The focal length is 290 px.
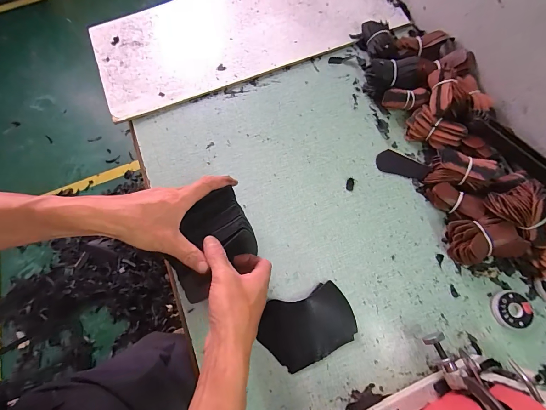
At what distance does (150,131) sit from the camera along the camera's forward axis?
480 mm

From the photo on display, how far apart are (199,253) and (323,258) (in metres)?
0.178

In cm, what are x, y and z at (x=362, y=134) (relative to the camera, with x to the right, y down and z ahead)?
(14.6, -11.4, 47.4)

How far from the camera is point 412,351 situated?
37.9 centimetres

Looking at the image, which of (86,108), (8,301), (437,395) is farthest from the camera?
(86,108)

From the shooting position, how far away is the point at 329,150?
466 mm

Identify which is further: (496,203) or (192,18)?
(192,18)

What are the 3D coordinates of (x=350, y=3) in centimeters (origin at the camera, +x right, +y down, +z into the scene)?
(14.3, -37.2, 53.8)

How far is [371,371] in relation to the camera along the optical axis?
374 millimetres

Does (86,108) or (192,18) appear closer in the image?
(192,18)

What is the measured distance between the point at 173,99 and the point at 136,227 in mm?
278

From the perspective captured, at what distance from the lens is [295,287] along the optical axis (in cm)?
40.7

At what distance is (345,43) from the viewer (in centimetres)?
51.7

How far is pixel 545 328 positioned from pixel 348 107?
413 millimetres

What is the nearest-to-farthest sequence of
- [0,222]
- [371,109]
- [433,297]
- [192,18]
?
[0,222] < [433,297] < [371,109] < [192,18]

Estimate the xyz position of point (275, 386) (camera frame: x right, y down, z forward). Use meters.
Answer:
(0.004, 0.231, 0.370)

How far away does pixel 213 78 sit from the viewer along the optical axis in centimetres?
50.1

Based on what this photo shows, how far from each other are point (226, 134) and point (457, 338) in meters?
0.441

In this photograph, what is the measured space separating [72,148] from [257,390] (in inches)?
54.70

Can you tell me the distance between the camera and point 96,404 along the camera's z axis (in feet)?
1.073

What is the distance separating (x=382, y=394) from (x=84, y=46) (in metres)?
1.872

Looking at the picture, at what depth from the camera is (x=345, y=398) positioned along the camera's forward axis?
363 millimetres

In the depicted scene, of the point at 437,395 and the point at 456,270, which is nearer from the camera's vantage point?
the point at 437,395
